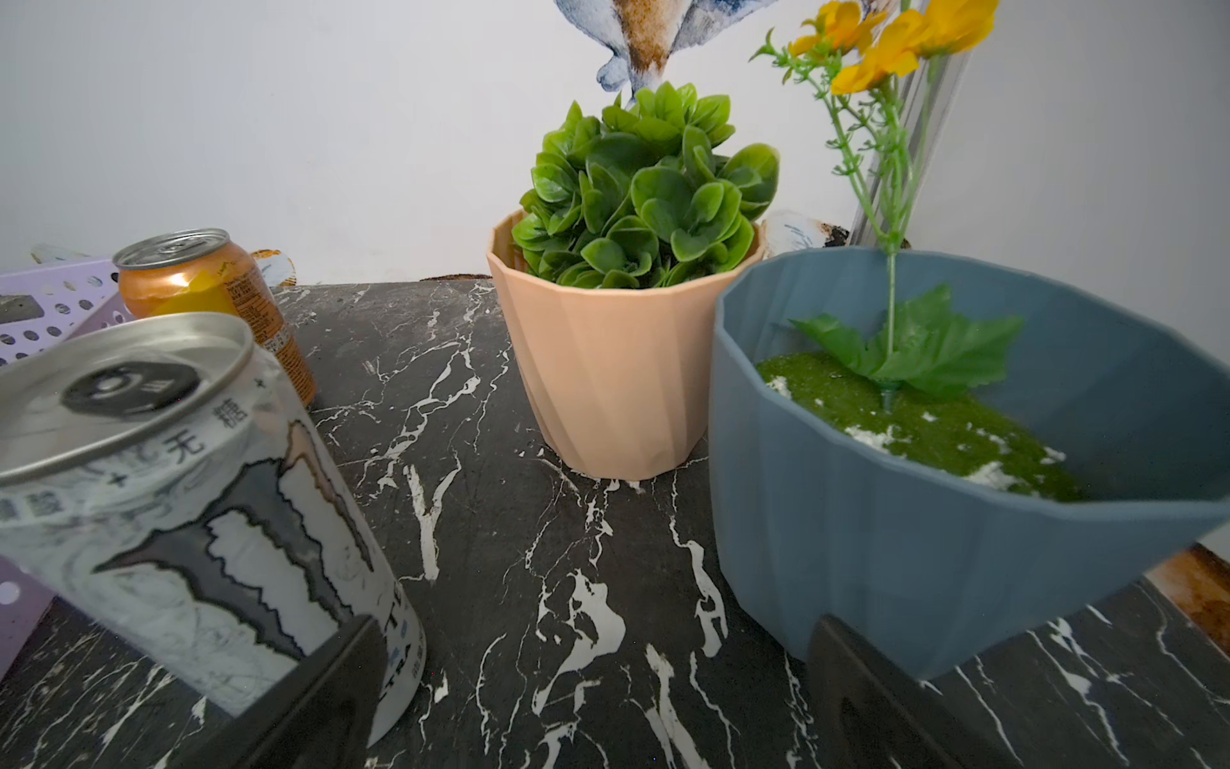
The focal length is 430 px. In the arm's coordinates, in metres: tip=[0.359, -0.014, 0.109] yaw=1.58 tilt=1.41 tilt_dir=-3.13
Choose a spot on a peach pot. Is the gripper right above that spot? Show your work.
Peach pot: pixel (612, 350)
Where the gripper would land: below the image
Error right in the image ≈ 0.006 m
Error up in the image ≈ 0.108 m
Image right, in the arm's axes = (cos(yaw), sin(yaw)) = (cos(1.58), sin(1.58)) = (-0.009, 1.000)
Image up, in the arm's axes = (-sin(yaw), cos(yaw)) = (-1.000, -0.009)
Move = error right · image right + error up · image up = 0.006 · (-0.009, 1.000) + 0.108 · (-1.000, -0.009) = (-0.108, 0.005) m
New position = tip + move = (0.359, -0.014) + (-0.108, 0.005) = (0.251, -0.009) m
Distance to move = √((-0.108)² + 0.005²) = 0.108 m
Lined up (within 0.02 m)? 0.108 ≥ 0.02, so no
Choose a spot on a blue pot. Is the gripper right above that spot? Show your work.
Blue pot: pixel (942, 562)
Where the gripper would land: below the image
Error right in the image ≈ 0.081 m
Error up in the image ≈ 0.013 m
Image right, in the arm's axes = (cos(yaw), sin(yaw)) = (cos(1.58), sin(1.58)) = (-0.009, 1.000)
Image up, in the arm's axes = (-sin(yaw), cos(yaw)) = (-1.000, -0.009)
Move = error right · image right + error up · image up = 0.081 · (-0.009, 1.000) + 0.013 · (-1.000, -0.009) = (-0.014, 0.081) m
New position = tip + move = (0.359, -0.014) + (-0.014, 0.081) = (0.345, 0.067) m
Distance to move = √((-0.014)² + 0.081²) = 0.082 m
Lined up (within 0.02 m)? 0.082 ≥ 0.02, so no
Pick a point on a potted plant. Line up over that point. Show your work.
Potted plant: pixel (621, 249)
Where the gripper would land: below the image
Error right in the image ≈ 0.010 m
Error up in the image ≈ 0.132 m
Image right, in the arm's axes = (cos(yaw), sin(yaw)) = (cos(1.58), sin(1.58)) = (-0.009, 1.000)
Image up, in the arm's axes = (-sin(yaw), cos(yaw)) = (-1.000, -0.009)
Move = error right · image right + error up · image up = 0.010 · (-0.009, 1.000) + 0.132 · (-1.000, -0.009) = (-0.132, 0.009) m
New position = tip + move = (0.359, -0.014) + (-0.132, 0.009) = (0.227, -0.005) m
Distance to move = √((-0.132)² + 0.009²) = 0.132 m
Lined up before moving (within 0.02 m)? 0.132 ≥ 0.02, so no
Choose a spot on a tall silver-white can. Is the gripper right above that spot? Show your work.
Tall silver-white can: pixel (181, 514)
Where the gripper would land: below the image
Error right in the image ≈ -0.084 m
Error up in the image ≈ 0.009 m
Image right, in the arm's axes = (cos(yaw), sin(yaw)) = (cos(1.58), sin(1.58)) = (-0.009, 1.000)
Image up, in the arm's axes = (-sin(yaw), cos(yaw)) = (-1.000, -0.009)
Move = error right · image right + error up · image up = -0.084 · (-0.009, 1.000) + 0.009 · (-1.000, -0.009) = (-0.008, -0.084) m
New position = tip + move = (0.359, -0.014) + (-0.008, -0.084) = (0.351, -0.098) m
Distance to move = √((-0.008)² + (-0.084)²) = 0.084 m
Lined up (within 0.02 m)? 0.084 ≥ 0.02, so no
